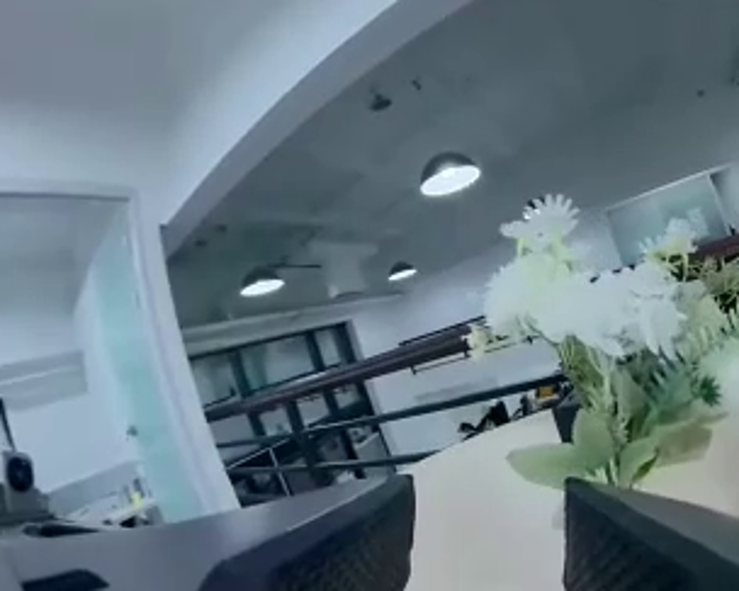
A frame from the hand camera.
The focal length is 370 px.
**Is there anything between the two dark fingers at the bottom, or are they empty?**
The gripper doesn't appear to be holding anything, as its fingers are spread apart with a gap between them.

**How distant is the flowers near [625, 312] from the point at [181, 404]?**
2.26 metres

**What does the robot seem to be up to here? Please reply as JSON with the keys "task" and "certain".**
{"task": "unclear, possibly moving near a bunch of white flowers", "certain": false}

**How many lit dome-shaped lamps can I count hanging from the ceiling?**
Three

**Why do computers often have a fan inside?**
A fan moves hot air away from parts like the processor so they don't overheat.

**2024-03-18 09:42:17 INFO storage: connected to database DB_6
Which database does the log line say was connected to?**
DB_6

